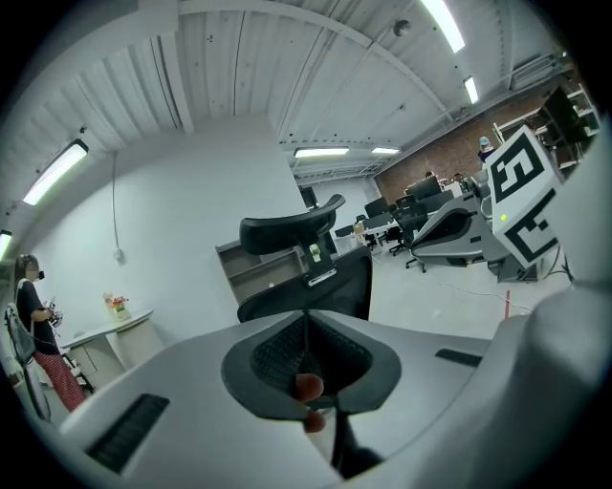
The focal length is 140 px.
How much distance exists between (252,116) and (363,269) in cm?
210.9

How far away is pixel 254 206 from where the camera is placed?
4.264ft

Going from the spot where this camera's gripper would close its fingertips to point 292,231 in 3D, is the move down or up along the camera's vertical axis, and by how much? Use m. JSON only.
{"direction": "up", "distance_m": 0.084}

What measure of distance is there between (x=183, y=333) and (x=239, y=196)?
1.33 m

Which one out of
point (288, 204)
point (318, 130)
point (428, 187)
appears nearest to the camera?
point (288, 204)

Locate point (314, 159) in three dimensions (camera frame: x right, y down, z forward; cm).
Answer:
(18.6, -200.8, 313.3)

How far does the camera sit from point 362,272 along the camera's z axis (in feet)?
1.80

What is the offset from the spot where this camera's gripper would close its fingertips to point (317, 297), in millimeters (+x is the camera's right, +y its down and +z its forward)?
(30, 122, 339)

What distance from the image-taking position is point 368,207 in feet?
10.13

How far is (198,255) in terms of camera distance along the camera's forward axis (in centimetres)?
105.1

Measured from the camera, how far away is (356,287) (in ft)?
1.78

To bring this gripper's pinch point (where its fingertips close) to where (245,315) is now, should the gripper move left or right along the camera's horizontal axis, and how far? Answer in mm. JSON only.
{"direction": "left", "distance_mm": 177}

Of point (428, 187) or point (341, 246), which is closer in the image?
point (428, 187)

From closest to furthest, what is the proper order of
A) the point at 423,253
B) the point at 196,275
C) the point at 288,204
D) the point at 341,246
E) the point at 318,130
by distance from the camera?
the point at 423,253, the point at 196,275, the point at 288,204, the point at 318,130, the point at 341,246

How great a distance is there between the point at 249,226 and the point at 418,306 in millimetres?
1782

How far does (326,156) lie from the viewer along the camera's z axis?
316.1cm

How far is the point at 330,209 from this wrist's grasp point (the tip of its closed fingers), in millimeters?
277

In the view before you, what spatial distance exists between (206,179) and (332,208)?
1396 millimetres

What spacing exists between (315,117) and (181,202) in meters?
2.26

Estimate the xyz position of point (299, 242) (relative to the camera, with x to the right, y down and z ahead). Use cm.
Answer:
(-1.7, -0.3, 37.7)

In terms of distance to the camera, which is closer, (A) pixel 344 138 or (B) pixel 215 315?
(B) pixel 215 315

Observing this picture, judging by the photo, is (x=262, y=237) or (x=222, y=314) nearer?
(x=262, y=237)

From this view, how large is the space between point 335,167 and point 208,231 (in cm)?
354.7

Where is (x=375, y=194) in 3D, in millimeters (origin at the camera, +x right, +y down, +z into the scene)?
(2807, -2003, 5378)

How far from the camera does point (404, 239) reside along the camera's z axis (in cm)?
201.2

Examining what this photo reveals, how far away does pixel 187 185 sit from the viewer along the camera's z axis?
107.0 cm

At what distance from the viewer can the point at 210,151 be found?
1.18 metres
